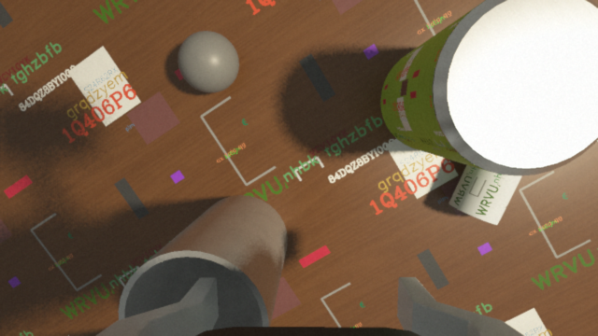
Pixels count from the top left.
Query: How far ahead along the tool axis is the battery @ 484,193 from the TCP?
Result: roughly 2.2 in
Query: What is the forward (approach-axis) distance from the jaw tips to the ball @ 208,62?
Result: roughly 2.1 in
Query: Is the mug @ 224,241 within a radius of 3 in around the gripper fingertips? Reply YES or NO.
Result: YES
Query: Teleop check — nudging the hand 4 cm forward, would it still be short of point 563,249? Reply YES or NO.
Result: YES
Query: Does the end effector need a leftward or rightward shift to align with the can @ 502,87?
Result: right
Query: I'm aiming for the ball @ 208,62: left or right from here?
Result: left
